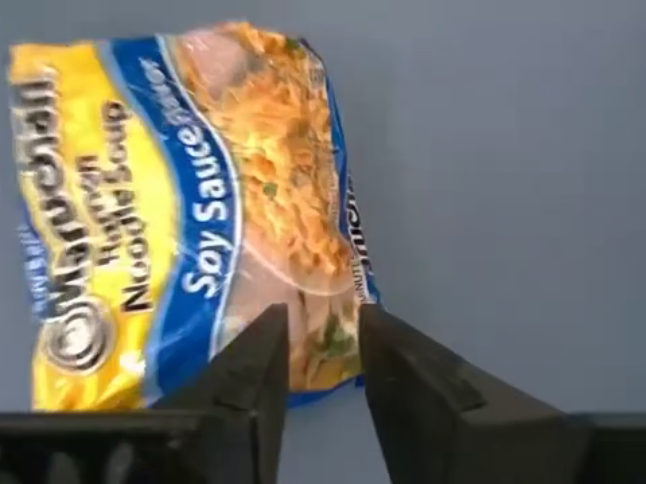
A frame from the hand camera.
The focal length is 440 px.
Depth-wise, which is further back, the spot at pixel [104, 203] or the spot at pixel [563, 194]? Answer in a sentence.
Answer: Of the spot at pixel [104, 203] and the spot at pixel [563, 194], the one sitting further away is the spot at pixel [563, 194].
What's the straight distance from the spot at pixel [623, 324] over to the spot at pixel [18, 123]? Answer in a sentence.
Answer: The direct distance between the spot at pixel [623, 324] and the spot at pixel [18, 123] works out to 22.8 centimeters.
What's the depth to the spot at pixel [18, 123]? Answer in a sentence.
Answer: The picture puts the spot at pixel [18, 123] at a depth of 13.0 centimeters.
